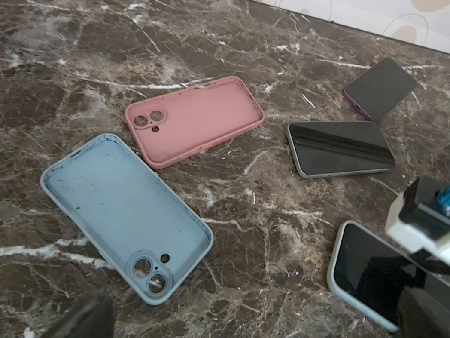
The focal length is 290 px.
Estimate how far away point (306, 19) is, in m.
0.507
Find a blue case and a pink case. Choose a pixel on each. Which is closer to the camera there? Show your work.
Blue case: pixel (127, 211), depth ~ 26.2 cm
Pink case: pixel (210, 112), depth ~ 34.3 cm
Comparison: 26.2 < 34.3
Closer to the camera: blue case
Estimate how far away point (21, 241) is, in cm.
23.0
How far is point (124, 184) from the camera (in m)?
0.273
